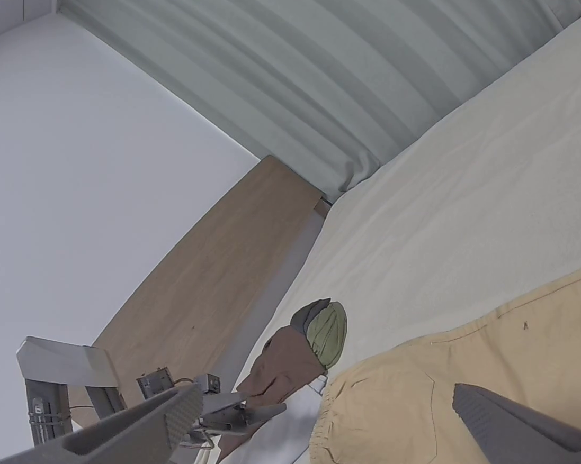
Operator: Taking point 384,285 as the closer one, how much farther is point 330,222?
a. 30.1 inches
b. 51.1 inches
c. 86.8 inches
d. 147.3 inches
Robot: a
Operator: Is distance camera to point 374,215 smaller than 70 inches?
a. No
b. Yes
Robot: b
Operator: Which is at a greater distance from the camera, point 253,226 or point 223,446?
a. point 223,446
b. point 253,226
Robot: b
Operator: Distance to point 332,174 exceeds distance to point 544,377 by how much?
a. 100.2 inches
b. 49.9 inches
Robot: b
Operator: Estimate how far point 253,226 lies from point 374,215 in the physical scene.
a. 13.2 inches
b. 24.1 inches
Robot: b
Operator: Distance of point 384,285 relative to point 332,174?
a. 65.5 inches
b. 38.3 inches
Robot: b
